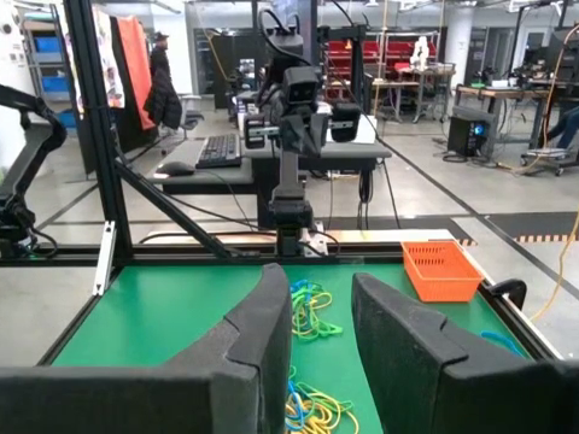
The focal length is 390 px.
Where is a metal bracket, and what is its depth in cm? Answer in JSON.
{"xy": [110, 230], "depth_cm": 78.5}
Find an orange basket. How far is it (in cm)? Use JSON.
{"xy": [432, 261], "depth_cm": 81.5}
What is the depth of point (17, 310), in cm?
215.2
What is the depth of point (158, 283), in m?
0.770
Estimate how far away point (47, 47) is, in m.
4.105
